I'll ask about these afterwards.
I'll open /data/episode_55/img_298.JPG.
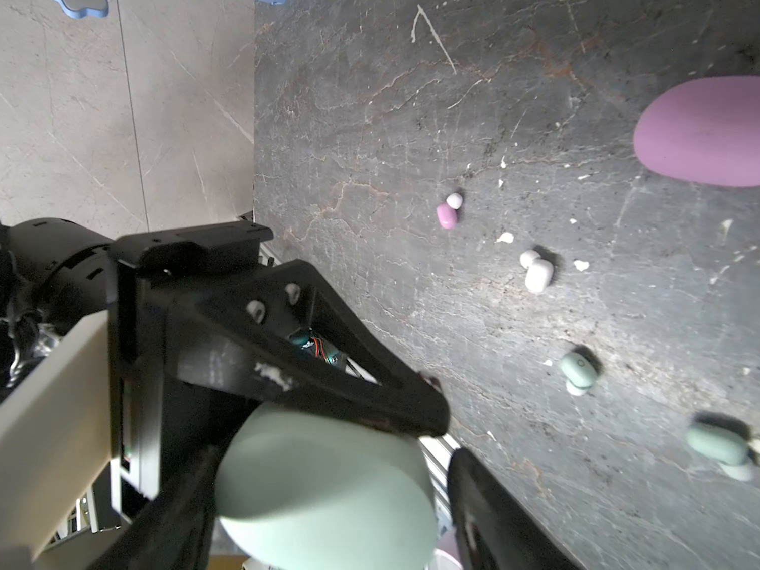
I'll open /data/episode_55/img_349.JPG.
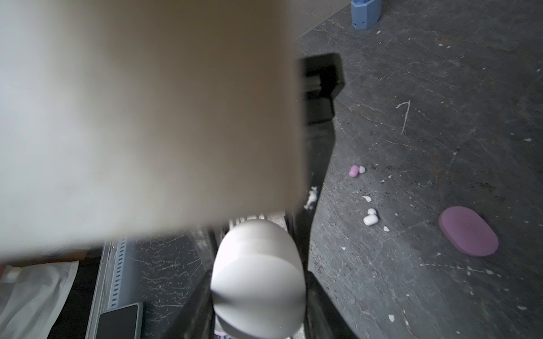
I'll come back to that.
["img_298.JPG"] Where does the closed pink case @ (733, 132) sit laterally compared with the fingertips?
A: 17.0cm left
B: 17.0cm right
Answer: B
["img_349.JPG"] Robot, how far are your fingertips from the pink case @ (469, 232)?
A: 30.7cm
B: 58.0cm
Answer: A
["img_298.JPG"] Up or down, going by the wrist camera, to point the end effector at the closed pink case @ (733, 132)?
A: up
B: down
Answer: A
